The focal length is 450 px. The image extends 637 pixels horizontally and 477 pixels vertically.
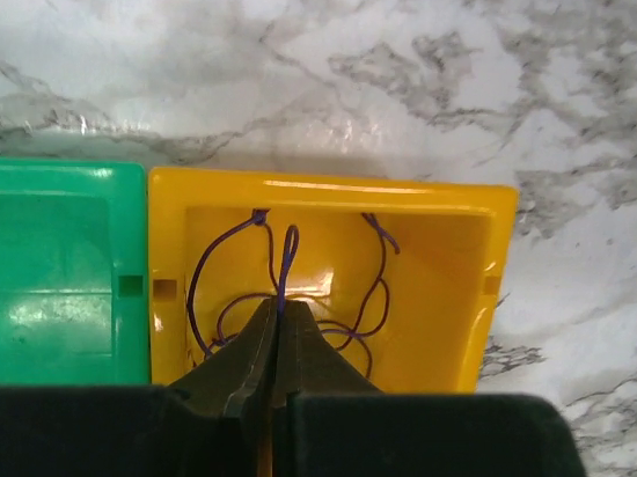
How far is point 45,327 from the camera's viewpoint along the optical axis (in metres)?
0.198

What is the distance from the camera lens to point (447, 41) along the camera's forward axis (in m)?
0.217

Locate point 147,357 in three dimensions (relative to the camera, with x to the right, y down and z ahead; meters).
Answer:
(-0.052, 0.036, 0.136)

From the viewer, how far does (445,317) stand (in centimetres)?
17.9

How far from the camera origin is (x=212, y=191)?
0.413ft

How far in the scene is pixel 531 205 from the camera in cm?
25.3

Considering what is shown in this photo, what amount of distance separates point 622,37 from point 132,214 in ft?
0.848

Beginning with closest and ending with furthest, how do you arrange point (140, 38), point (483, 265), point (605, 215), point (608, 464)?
point (483, 265) < point (140, 38) < point (605, 215) < point (608, 464)

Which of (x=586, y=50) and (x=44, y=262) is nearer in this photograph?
(x=44, y=262)

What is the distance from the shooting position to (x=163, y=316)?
13.2 centimetres

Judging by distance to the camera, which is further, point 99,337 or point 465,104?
point 465,104

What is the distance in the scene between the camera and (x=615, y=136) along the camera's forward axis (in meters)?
0.256

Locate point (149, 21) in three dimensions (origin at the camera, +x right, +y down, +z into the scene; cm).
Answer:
(-6.8, -8.7, 18.2)

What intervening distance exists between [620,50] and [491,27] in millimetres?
78

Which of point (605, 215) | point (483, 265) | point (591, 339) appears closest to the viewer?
point (483, 265)

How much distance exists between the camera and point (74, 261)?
19.4cm

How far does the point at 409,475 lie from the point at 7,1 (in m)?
0.213

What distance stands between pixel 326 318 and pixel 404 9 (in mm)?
151

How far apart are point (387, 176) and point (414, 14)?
74 millimetres

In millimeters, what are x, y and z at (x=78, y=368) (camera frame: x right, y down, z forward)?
(-113, 61, 207)

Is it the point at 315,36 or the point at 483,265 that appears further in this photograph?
the point at 315,36

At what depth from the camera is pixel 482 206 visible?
0.152 m

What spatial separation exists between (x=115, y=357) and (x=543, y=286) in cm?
23.8
